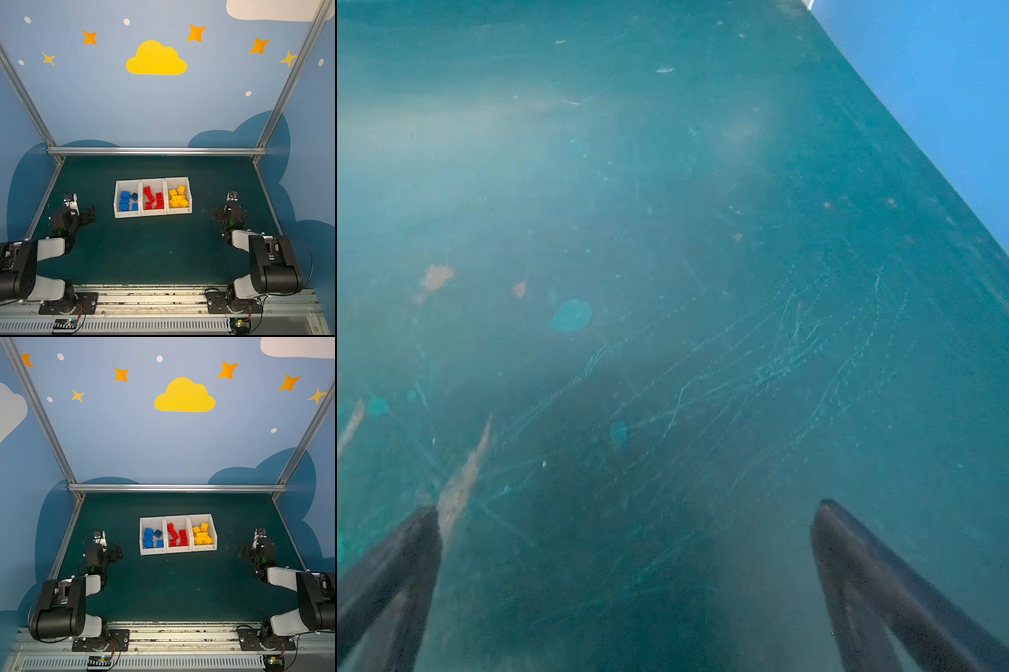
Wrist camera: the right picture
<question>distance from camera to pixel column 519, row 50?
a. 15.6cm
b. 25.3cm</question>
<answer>b. 25.3cm</answer>
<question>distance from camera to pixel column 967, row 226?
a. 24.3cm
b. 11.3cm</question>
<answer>a. 24.3cm</answer>
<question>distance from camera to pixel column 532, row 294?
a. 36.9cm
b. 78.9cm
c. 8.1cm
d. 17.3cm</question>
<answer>d. 17.3cm</answer>
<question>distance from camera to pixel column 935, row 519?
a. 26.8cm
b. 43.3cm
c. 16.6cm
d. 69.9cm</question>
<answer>c. 16.6cm</answer>
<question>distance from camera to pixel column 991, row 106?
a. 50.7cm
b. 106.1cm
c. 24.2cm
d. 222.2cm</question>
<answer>c. 24.2cm</answer>
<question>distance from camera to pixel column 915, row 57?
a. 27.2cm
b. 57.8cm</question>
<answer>a. 27.2cm</answer>
